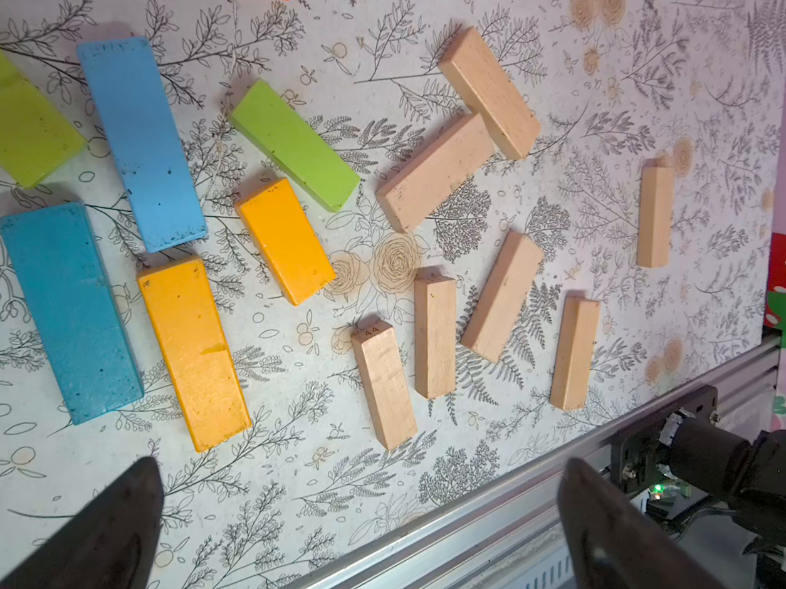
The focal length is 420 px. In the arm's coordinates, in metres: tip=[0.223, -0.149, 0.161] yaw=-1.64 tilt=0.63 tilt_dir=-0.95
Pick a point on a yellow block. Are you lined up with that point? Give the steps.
Yellow block: at (177, 295)
Spot straight below the gripper: (226, 314)
Offset right in the image ≈ -0.025 m
Offset up in the image ≈ 0.015 m
Image right, in the arm's axes = (cos(yaw), sin(yaw)) = (cos(-1.64), sin(-1.64)) = (-0.069, -0.998)
Image up, in the arm's axes = (-sin(yaw), cos(yaw)) = (0.998, -0.069)
Move = offset right * image right + offset up * image up = -0.025 * (-0.069, -0.998) + 0.015 * (0.998, -0.069) = (0.017, 0.024) m
Target = tip + move = (0.223, -0.149) + (0.017, 0.024) = (0.240, -0.125) m
Length of the move = sqrt(0.017^2 + 0.024^2) = 0.029 m
Lined up (within 0.02 m)? 0.029 >= 0.02, so no
